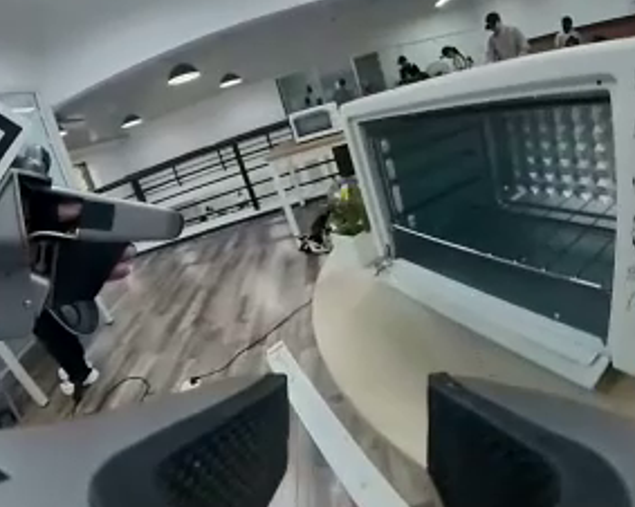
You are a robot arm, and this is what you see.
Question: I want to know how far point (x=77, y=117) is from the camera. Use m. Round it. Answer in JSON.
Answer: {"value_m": 4.13}

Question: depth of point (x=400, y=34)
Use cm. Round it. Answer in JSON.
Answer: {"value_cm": 410}

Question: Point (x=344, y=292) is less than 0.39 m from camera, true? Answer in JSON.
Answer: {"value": false}

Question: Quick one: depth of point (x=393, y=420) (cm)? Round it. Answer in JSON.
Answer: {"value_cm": 29}

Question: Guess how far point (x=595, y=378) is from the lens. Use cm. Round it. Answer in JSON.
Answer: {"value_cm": 22}

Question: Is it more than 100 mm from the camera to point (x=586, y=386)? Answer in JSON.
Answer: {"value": true}

